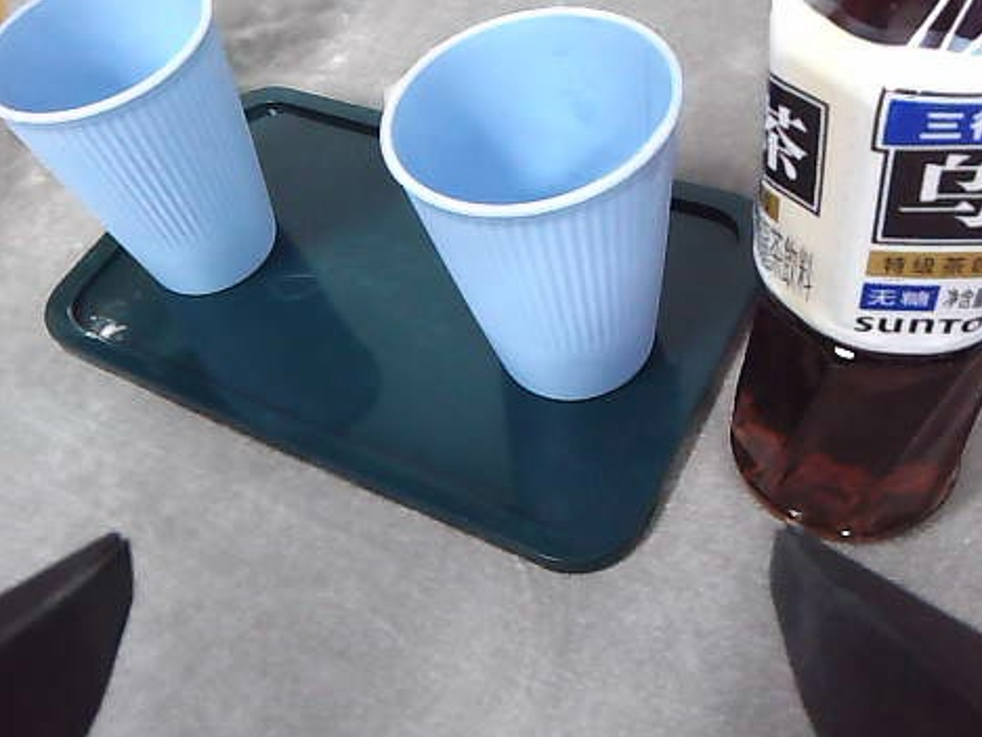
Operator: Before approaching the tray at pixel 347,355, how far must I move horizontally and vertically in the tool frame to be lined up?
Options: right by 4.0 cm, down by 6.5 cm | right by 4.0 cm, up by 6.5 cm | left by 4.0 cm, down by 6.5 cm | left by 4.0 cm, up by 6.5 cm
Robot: left by 4.0 cm, down by 6.5 cm
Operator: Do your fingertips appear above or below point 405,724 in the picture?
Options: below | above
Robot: above
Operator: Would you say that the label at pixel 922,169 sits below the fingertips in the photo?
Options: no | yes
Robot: no
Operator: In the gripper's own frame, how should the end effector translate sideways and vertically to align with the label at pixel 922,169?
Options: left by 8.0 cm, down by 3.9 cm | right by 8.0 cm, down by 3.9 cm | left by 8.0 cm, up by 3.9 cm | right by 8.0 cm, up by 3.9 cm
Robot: right by 8.0 cm, up by 3.9 cm
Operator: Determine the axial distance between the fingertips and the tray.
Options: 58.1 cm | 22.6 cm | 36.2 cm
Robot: 22.6 cm
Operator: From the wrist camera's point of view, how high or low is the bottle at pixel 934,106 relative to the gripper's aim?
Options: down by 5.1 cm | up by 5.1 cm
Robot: up by 5.1 cm
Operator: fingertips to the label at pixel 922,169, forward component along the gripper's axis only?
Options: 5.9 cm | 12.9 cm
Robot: 5.9 cm
